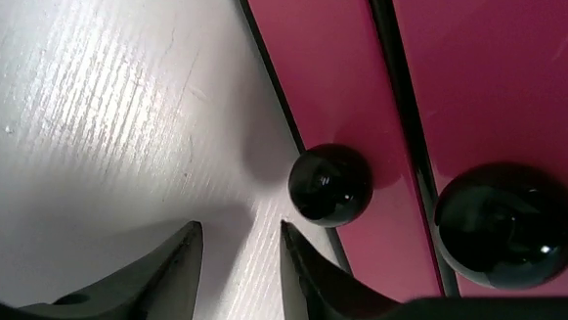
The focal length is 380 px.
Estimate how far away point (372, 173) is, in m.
0.127
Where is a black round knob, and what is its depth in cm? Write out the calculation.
Location: (329, 184)
Opposite edges: (288, 185), (371, 185)
Size in pixels = 371 - 288 = 83 px
Actual size: about 2.7 cm
Distance from the camera = focal length * actual size / size in pixels = 380 * 2.7 / 83 = 12.4 cm
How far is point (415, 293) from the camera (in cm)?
14.8
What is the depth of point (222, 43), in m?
0.141
